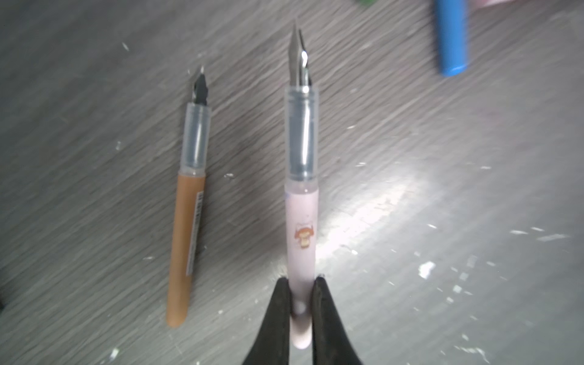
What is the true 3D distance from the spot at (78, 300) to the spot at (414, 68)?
21.1 centimeters
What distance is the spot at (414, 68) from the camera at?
10.6 centimeters
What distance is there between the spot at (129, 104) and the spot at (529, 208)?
23.3 centimeters
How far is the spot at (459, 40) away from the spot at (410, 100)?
3.2 centimeters
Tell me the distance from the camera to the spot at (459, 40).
9.9 centimeters
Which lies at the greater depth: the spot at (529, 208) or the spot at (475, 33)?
The spot at (529, 208)
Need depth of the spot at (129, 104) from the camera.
9.5 centimeters
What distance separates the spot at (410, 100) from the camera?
10.8 centimeters
